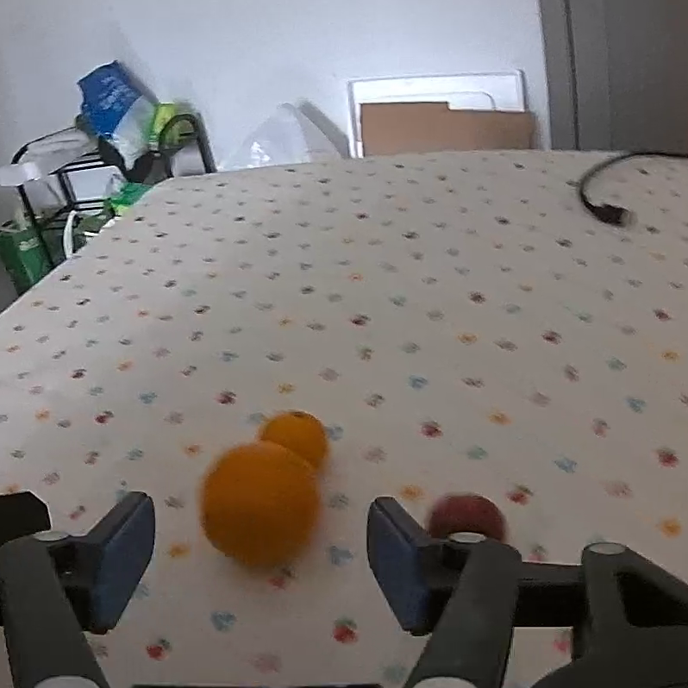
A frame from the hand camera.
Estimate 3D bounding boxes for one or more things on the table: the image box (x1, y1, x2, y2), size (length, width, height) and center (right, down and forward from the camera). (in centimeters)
orange fruit: [201, 441, 320, 568]; [3.4, 2.1, 3.8]; [-2.3, 5.3, 18.8] cm

